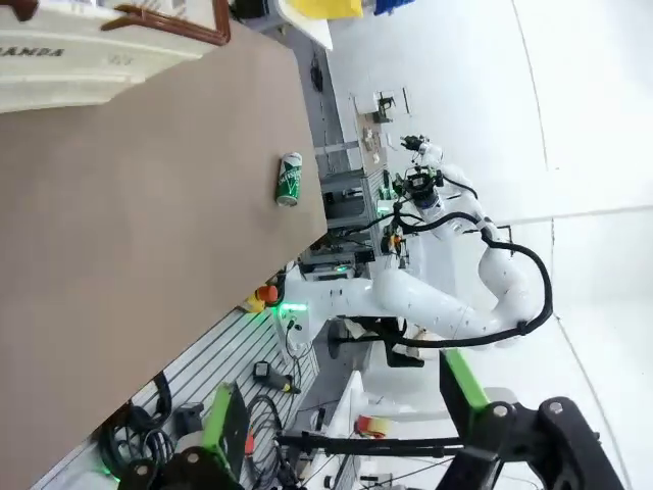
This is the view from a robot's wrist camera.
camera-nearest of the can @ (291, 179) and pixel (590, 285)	can @ (291, 179)
